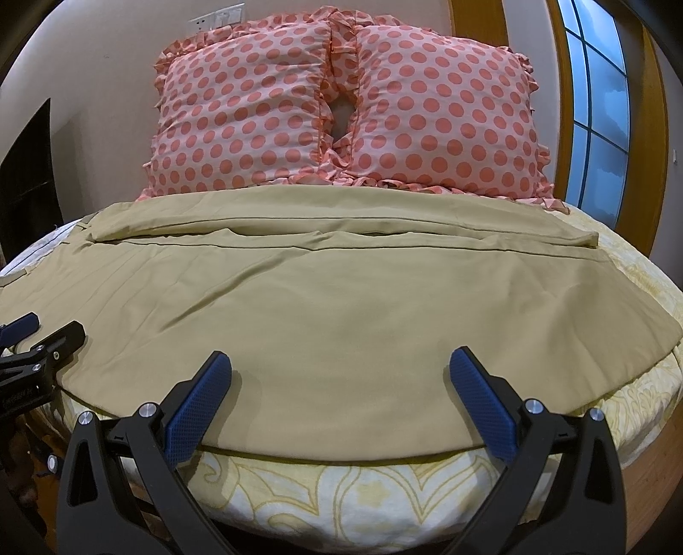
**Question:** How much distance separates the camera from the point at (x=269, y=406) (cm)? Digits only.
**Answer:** 10

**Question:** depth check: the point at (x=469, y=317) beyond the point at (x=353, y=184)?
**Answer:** no

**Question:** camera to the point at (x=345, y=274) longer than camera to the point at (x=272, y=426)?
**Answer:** yes

